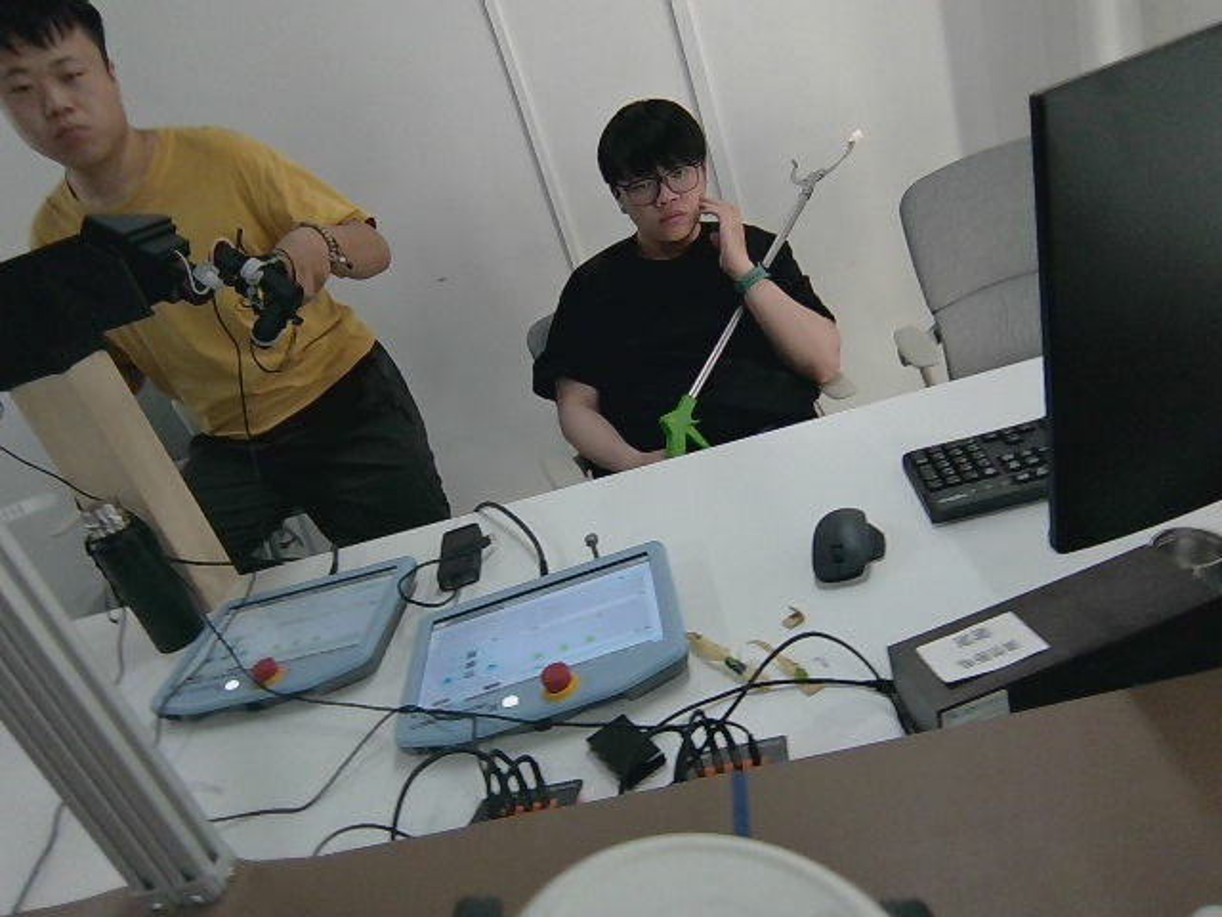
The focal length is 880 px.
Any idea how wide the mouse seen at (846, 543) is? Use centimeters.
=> 7.3 cm
